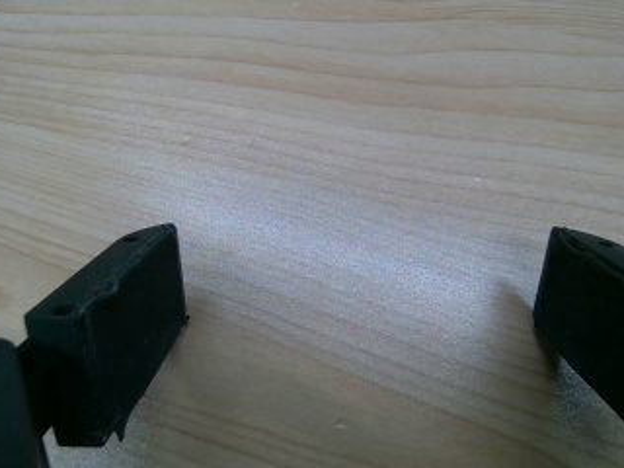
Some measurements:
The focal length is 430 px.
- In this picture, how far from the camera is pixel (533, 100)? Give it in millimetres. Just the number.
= 128
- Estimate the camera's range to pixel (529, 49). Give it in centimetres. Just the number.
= 13.7
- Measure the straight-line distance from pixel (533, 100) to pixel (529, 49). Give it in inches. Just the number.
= 0.9
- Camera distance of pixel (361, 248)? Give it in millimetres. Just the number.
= 107
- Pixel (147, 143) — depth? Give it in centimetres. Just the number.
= 12.4
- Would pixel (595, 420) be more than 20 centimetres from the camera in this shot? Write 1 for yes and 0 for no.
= 0
